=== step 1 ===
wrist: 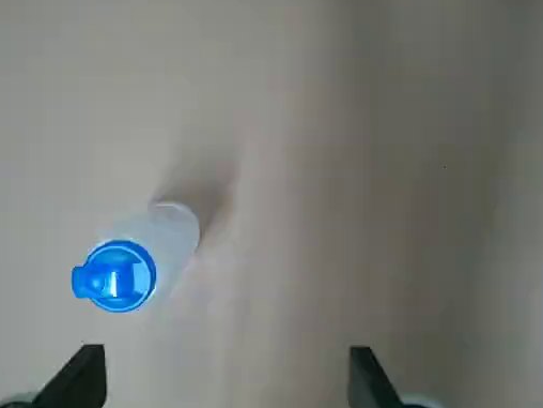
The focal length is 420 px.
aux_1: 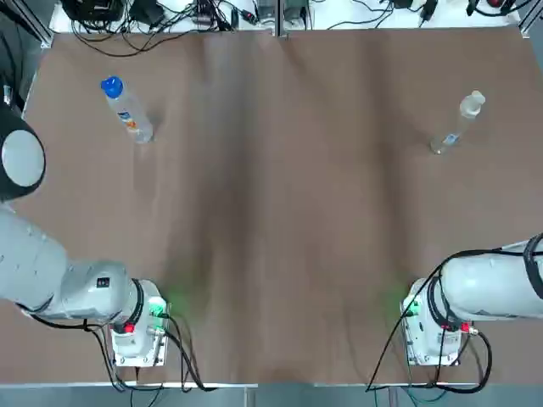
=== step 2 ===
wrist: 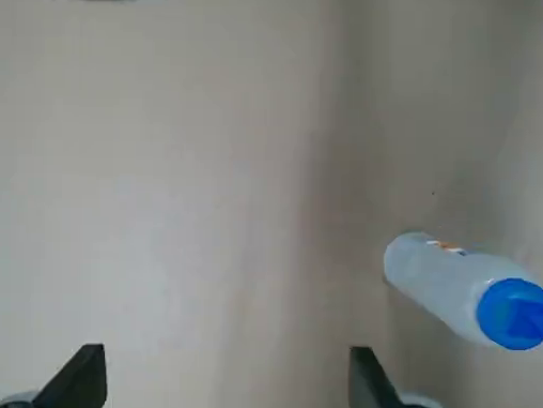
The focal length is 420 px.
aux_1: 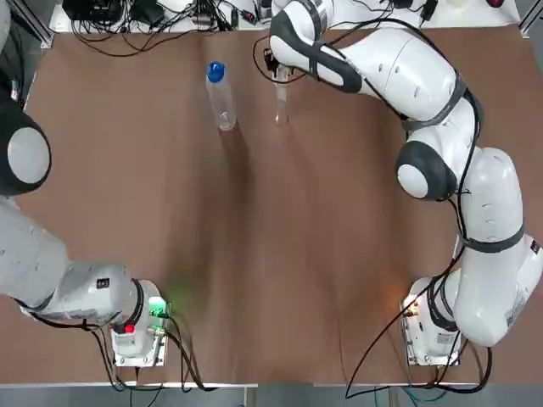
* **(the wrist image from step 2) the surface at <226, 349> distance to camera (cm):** 60
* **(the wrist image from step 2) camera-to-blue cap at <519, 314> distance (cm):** 36
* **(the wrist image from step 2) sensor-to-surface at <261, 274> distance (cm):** 60
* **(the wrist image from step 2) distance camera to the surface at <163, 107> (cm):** 58
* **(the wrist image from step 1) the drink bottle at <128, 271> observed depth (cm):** 35
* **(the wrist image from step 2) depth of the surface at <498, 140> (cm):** 61
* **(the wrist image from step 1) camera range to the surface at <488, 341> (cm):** 64
